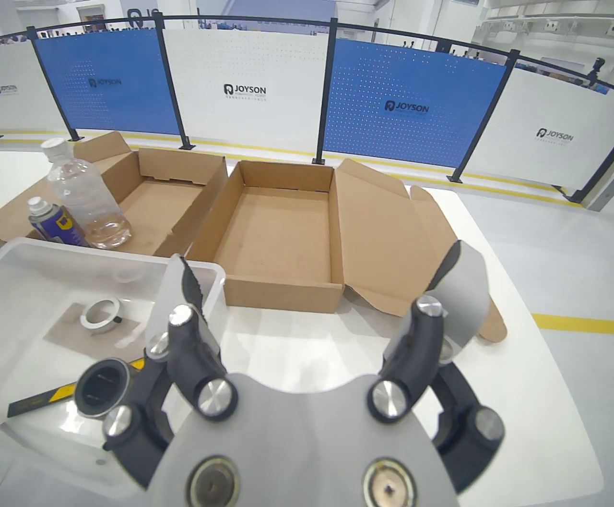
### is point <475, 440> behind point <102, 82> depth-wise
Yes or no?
No.

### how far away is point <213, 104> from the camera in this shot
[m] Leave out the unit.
2.21

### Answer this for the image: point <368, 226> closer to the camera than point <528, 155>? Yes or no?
Yes.

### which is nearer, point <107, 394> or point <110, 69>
point <107, 394>

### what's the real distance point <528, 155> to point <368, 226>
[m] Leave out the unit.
2.84

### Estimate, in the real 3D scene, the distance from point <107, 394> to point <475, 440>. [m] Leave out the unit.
0.27

